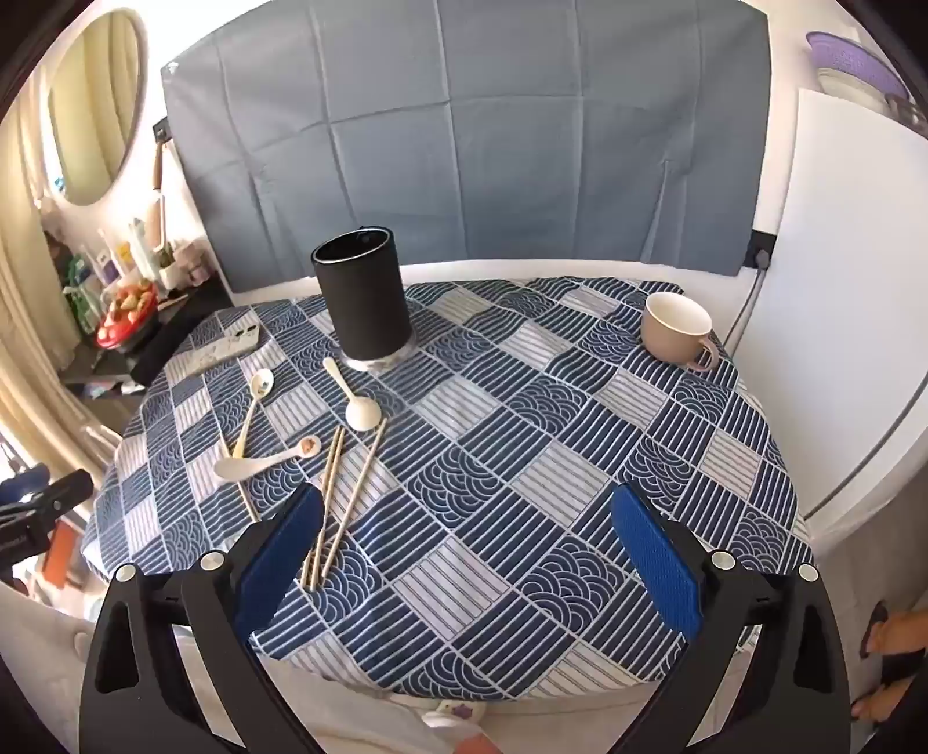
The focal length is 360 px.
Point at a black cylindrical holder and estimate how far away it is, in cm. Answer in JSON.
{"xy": [355, 265], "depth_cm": 37.4}
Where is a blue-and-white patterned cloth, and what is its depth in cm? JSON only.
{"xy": [481, 574], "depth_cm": 27.9}
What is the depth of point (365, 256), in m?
0.372
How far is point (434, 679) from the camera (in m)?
0.213
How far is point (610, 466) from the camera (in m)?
0.340
